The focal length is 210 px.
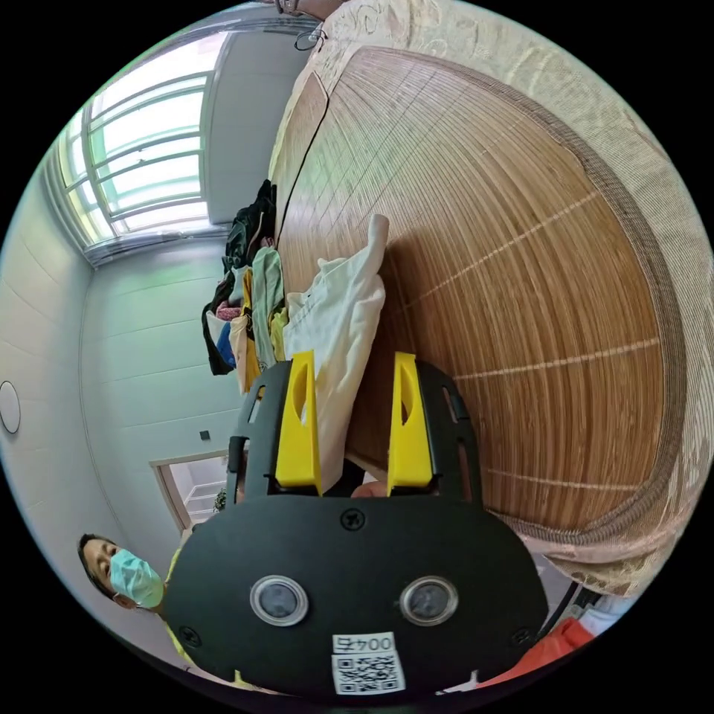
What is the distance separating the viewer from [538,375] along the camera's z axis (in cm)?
8.6

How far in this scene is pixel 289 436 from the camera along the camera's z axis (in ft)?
0.234

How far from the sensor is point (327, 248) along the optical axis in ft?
1.053

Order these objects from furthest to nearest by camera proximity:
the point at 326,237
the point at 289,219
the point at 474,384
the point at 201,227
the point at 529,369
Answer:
the point at 201,227 > the point at 289,219 > the point at 326,237 > the point at 474,384 > the point at 529,369

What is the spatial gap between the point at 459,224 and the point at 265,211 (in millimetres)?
977

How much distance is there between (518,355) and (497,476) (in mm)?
81

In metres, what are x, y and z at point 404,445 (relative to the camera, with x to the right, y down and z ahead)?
(0.016, 0.030, 0.069)

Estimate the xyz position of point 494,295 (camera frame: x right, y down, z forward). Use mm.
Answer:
(79, -39, 103)

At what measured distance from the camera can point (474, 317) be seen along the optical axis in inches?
4.67

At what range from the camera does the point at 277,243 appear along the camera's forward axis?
2.293 ft

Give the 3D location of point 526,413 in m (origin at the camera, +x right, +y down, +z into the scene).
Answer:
(0.095, 0.029, 0.093)

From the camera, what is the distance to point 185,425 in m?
1.605

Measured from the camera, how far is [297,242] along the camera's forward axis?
47.1 centimetres

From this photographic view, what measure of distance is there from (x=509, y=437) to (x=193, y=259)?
2.892 metres

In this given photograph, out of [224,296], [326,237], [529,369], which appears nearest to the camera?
[529,369]

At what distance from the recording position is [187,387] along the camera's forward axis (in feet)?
5.505

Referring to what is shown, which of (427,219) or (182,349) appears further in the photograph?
(182,349)

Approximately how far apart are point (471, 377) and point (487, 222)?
3.94 inches

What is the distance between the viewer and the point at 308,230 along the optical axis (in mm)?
397

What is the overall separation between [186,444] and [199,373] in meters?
0.747

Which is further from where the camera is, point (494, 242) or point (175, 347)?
point (175, 347)

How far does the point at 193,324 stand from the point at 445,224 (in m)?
2.473

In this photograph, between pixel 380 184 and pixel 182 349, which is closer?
pixel 380 184
